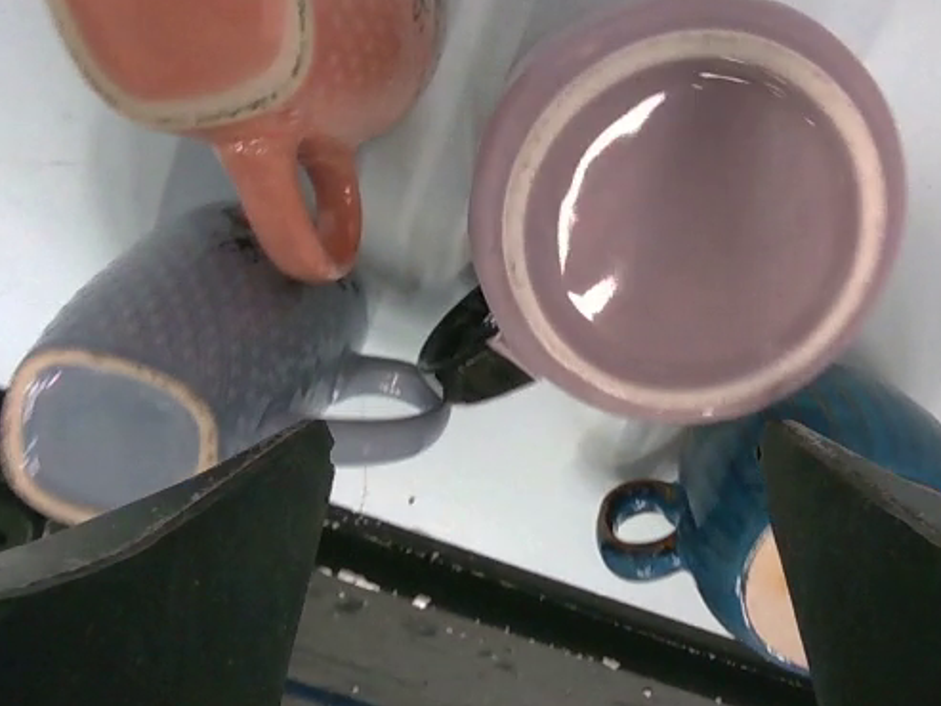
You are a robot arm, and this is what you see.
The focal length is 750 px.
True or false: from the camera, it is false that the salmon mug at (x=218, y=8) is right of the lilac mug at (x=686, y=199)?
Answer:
true
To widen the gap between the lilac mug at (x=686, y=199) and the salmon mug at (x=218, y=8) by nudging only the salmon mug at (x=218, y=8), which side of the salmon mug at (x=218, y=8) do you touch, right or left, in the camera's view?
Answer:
right
